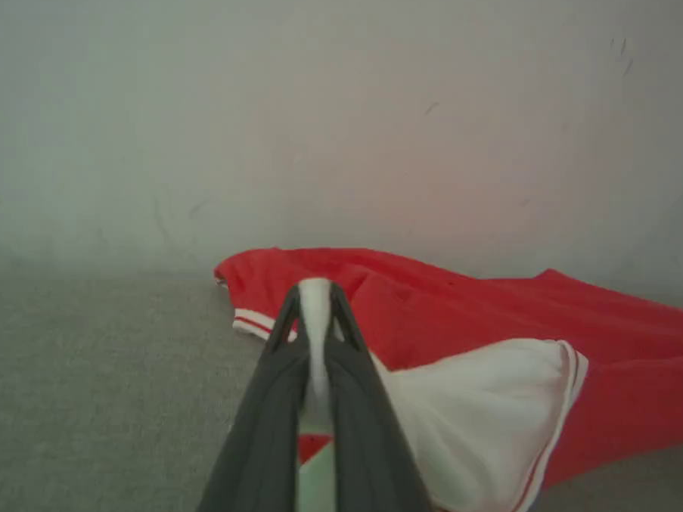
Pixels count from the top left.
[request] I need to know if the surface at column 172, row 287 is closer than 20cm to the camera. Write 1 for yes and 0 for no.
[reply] 0
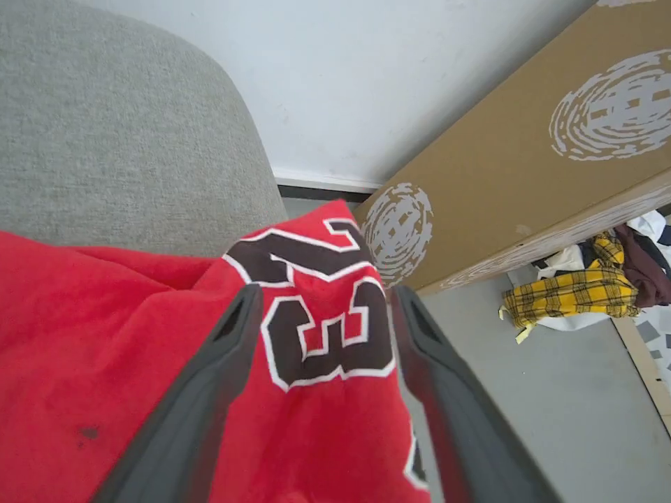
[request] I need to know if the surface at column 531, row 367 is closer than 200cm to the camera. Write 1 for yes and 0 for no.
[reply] 1
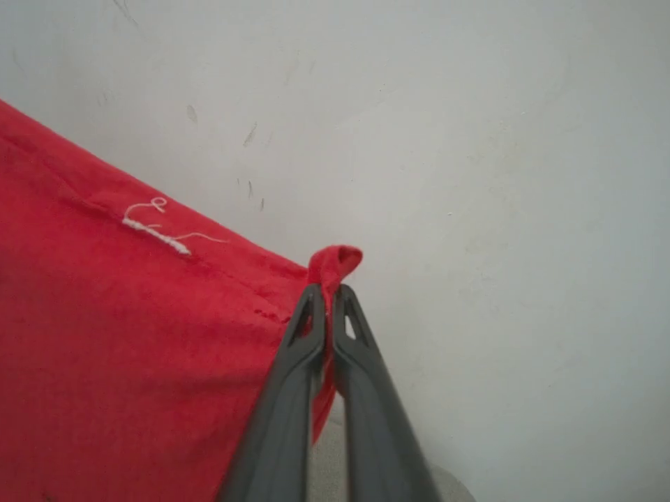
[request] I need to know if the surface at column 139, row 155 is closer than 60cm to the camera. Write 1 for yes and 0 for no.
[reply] 1
